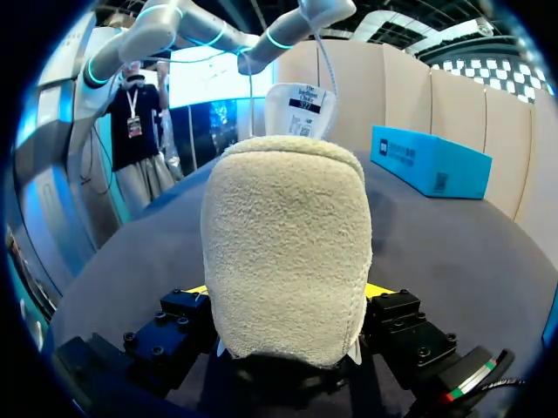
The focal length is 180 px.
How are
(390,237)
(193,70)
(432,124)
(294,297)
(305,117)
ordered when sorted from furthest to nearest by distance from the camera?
(432,124), (193,70), (390,237), (305,117), (294,297)

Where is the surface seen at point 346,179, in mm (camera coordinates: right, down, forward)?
(18, -11, 58)

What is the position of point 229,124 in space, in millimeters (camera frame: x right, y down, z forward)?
(-713, -1040, 1866)

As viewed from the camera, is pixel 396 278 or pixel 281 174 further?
pixel 396 278

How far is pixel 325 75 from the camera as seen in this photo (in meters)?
1.418

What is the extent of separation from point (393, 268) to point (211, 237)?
0.600 feet

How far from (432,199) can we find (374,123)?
5.124 feet

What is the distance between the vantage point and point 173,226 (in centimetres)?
24.9

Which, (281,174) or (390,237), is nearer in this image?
(281,174)

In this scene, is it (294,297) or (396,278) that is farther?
(396,278)

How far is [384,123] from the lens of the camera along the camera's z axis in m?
1.485

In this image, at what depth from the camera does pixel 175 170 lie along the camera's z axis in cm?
198.8

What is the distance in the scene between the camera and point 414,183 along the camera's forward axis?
15.05 inches

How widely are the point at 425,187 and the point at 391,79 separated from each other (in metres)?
1.700

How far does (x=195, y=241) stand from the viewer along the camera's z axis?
0.715 feet

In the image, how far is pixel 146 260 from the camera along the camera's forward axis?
17.6 centimetres

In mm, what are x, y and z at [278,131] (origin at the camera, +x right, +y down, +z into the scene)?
(-12, -78, 158)

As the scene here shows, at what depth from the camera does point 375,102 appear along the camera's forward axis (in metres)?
1.413

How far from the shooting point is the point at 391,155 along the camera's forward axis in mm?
483

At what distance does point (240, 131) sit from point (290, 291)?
2.162 meters

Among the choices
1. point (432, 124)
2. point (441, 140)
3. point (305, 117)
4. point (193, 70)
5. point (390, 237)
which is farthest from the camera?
point (432, 124)

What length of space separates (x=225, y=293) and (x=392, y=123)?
1989 millimetres

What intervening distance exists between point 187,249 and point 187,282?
5.9cm
